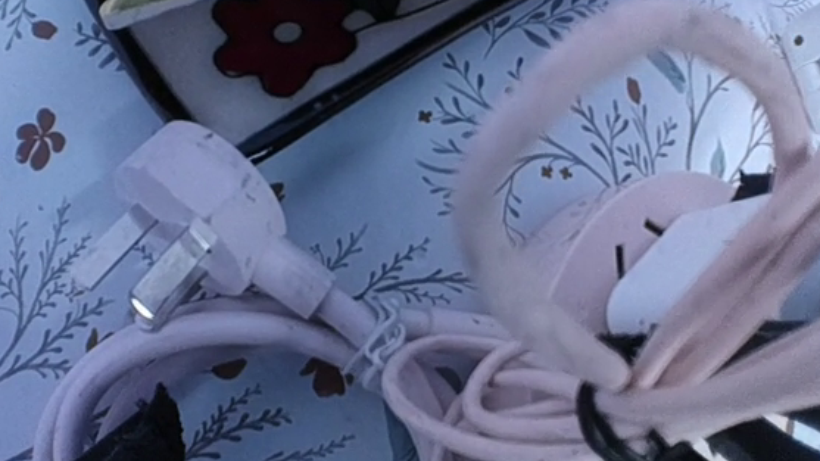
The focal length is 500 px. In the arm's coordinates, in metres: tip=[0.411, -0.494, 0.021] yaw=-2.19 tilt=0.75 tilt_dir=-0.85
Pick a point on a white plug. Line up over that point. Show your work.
White plug: pixel (187, 180)
Going straight down, the gripper lands at: (370, 415)
Gap right in the picture ~ -0.040 m
Gap up in the picture ~ 0.048 m
Picture right, in the arm's axes = (cos(yaw), sin(yaw)) = (cos(-2.19), sin(-2.19)) = (-0.580, -0.814)
Picture up, in the arm's axes = (-sin(yaw), cos(yaw)) = (0.814, -0.580)
Move = gap right * picture right + gap up * picture up = -0.040 * (-0.580, -0.814) + 0.048 * (0.814, -0.580) = (0.062, 0.005) m
Goal = tip + move = (0.411, -0.494) + (0.062, 0.005) = (0.473, -0.489) m
Distance to move = sqrt(0.062**2 + 0.005**2) = 0.062 m
Lined up already (within 0.02 m)? 0.062 >= 0.02, so no
